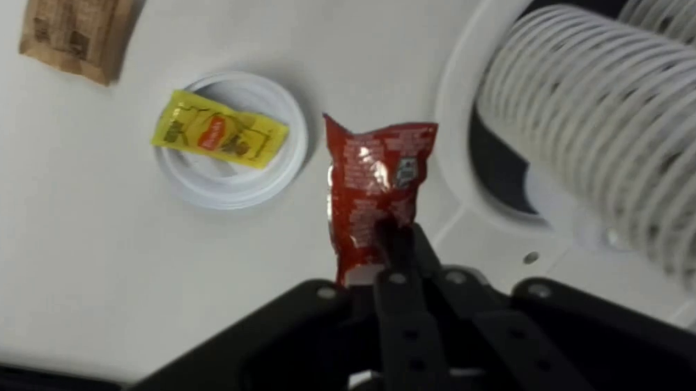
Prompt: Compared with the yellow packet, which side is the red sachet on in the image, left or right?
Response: Right.

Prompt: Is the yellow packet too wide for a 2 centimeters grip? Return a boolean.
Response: True

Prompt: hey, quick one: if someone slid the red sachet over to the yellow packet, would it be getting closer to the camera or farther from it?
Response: Farther.

